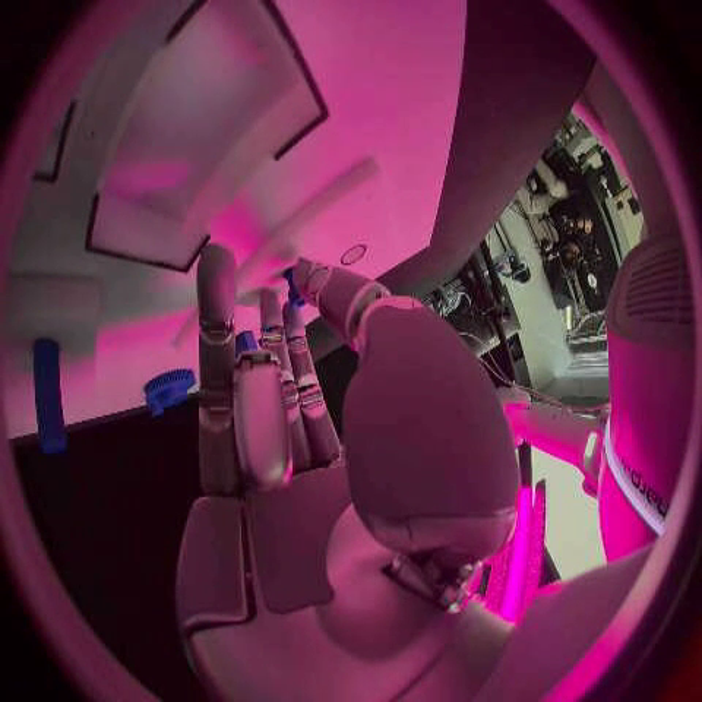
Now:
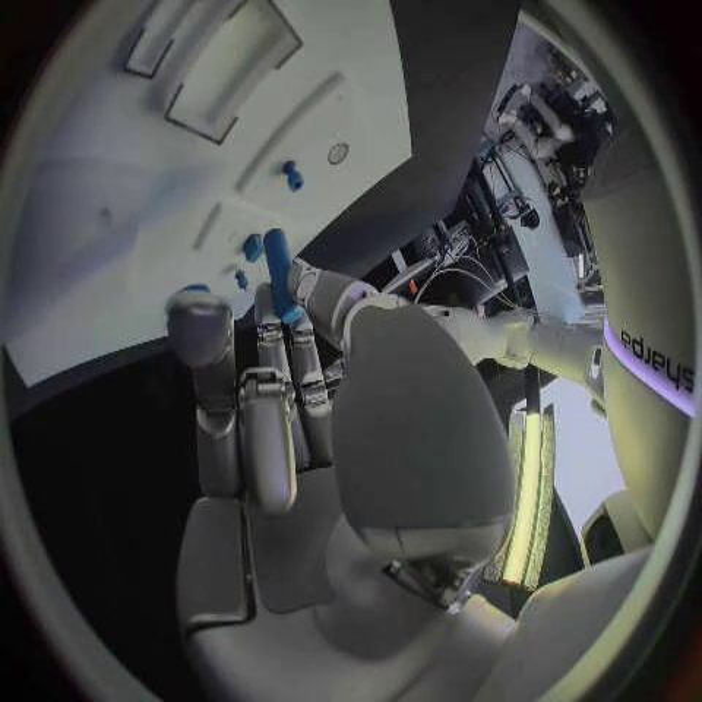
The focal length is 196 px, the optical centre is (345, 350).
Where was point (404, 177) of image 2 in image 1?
[416, 263]
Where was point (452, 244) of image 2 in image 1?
[446, 300]
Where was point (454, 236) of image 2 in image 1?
[448, 292]
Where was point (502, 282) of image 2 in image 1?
[495, 339]
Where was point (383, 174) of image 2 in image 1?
[397, 264]
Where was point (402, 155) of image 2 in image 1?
[420, 245]
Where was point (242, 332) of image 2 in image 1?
hidden
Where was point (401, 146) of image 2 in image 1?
[421, 238]
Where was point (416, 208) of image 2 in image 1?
[420, 283]
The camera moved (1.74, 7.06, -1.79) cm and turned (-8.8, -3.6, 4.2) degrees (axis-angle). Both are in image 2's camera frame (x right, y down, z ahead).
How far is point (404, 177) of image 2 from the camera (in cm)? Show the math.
Match in image 1: (416, 263)
Lens distortion: too large to triangulate
Depth: about 25.6 cm
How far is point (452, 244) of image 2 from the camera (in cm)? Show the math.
Match in image 1: (446, 300)
Lens distortion: too large to triangulate
Depth: about 108.5 cm
